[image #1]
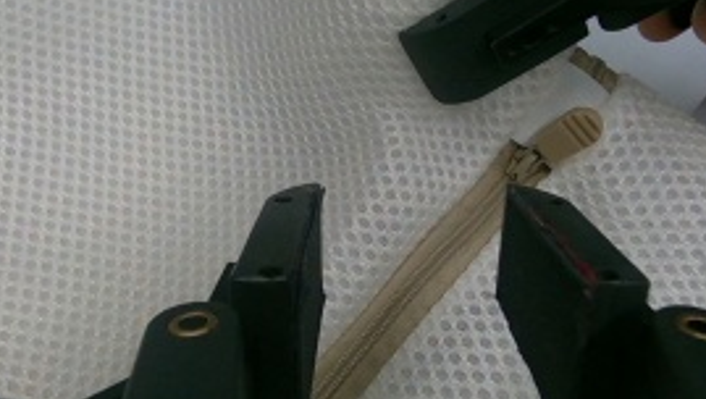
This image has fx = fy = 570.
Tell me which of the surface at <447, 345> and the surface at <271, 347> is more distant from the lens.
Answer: the surface at <447, 345>
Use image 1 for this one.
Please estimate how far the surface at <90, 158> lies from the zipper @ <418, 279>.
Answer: 10.2 centimeters
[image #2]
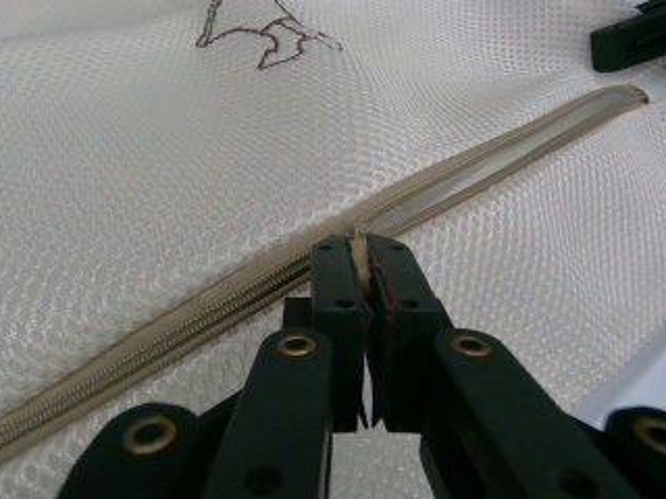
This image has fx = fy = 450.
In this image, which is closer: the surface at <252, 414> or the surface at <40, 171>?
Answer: the surface at <252, 414>
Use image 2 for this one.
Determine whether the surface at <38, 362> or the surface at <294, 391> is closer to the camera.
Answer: the surface at <294, 391>
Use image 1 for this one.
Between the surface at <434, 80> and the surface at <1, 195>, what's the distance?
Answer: 12.4 centimeters
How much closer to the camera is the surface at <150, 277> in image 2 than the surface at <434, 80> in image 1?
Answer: 2.1 centimeters
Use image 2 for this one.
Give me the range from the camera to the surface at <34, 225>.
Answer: 15.5 centimeters
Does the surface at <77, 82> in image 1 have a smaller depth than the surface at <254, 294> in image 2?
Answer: no
